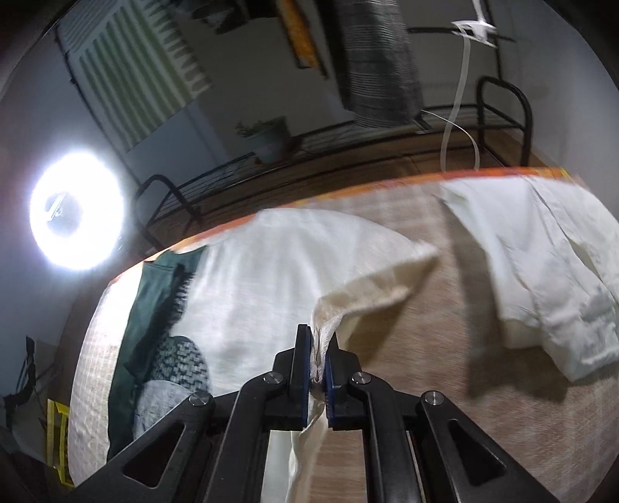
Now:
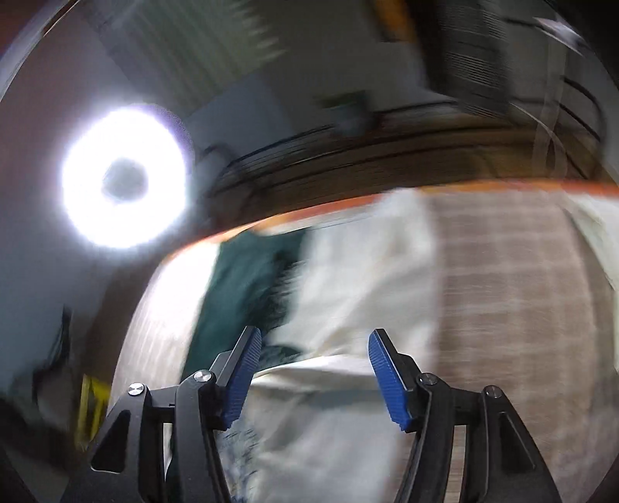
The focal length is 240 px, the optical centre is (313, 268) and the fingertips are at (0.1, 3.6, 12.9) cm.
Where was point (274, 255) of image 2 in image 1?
[176, 269]
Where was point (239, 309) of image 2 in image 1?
[152, 314]
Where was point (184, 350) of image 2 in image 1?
[116, 357]
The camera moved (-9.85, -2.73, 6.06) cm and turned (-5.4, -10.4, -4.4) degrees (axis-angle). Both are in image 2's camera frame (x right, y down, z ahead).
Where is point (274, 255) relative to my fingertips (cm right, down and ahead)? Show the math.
In image 1: (176, 269)
Lens distortion: too large to triangulate
Estimated depth: about 30.7 cm
Right of the camera = (x - centre x) * depth / focal length = (274 - 313) * 30.7 / 240 = -5.0 cm
Down from the camera = (y - centre y) * depth / focal length = (255 - 268) * 30.7 / 240 = -1.7 cm
Offset = (right, down, depth) - fingertips = (-5.0, -1.7, 30.7) - (0.1, 3.6, 12.9) = (-5.1, -5.3, 17.8) cm
Between the fingers? no
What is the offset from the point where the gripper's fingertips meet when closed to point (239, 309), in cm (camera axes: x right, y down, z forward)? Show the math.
In image 1: (152, 314)
Lens distortion: too large to triangulate
Estimated depth: about 27.9 cm
Right of the camera: about -9.0 cm
Down from the camera: about 5.0 cm
Offset = (right, down, depth) - fingertips = (-9.0, 5.0, 27.9) - (0.1, 3.6, 12.9) = (-9.1, 1.4, 15.0) cm
Between the fingers? no
